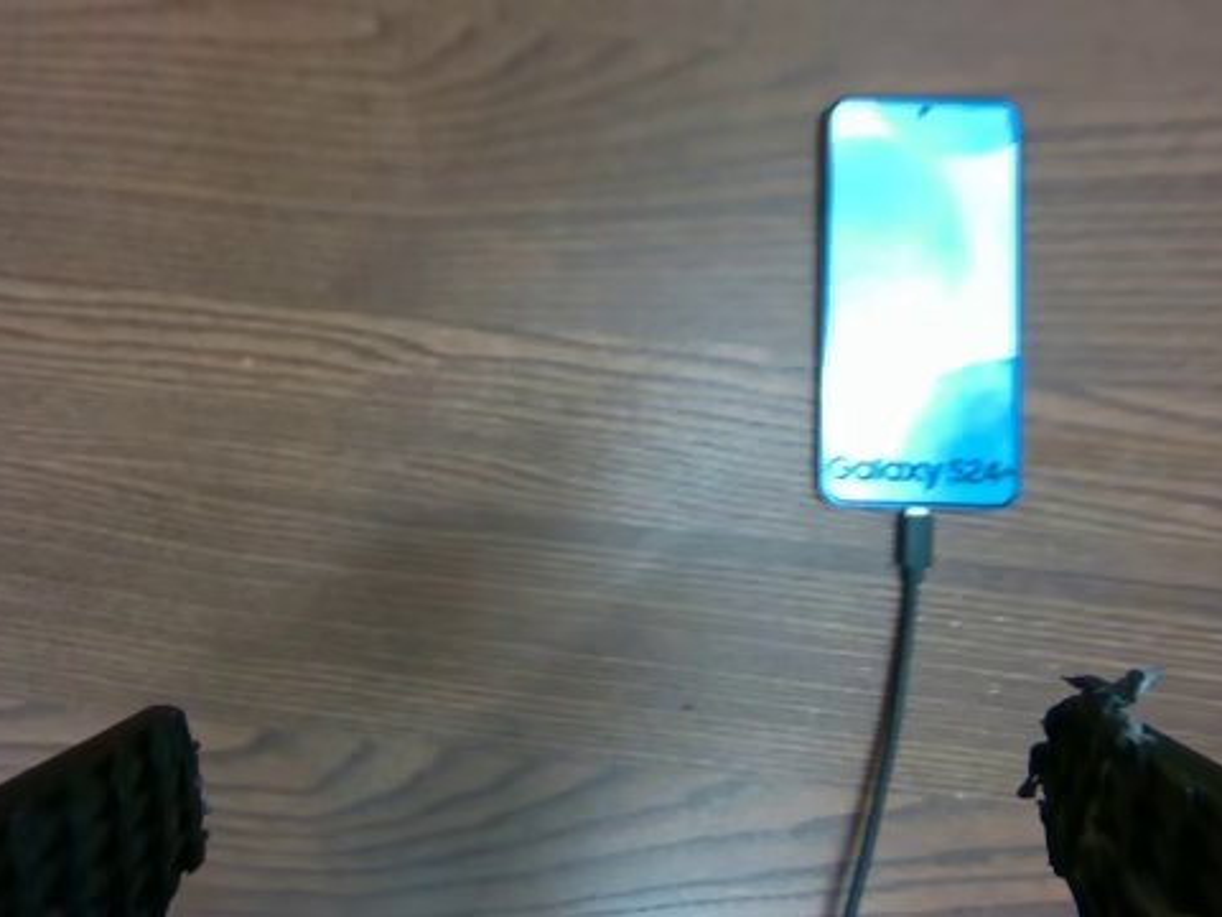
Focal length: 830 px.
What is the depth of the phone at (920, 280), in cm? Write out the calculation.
Real size ~ 15.6 cm
Opposite edges: (920, 100), (920, 505)
Apparent size = 505 - 100 = 405 px
Depth = focal length * real size / apparent size = 830 * 15.6 / 405 = 32.0 cm
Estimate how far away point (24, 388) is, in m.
0.32
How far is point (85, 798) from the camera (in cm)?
7.2
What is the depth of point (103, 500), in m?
0.32
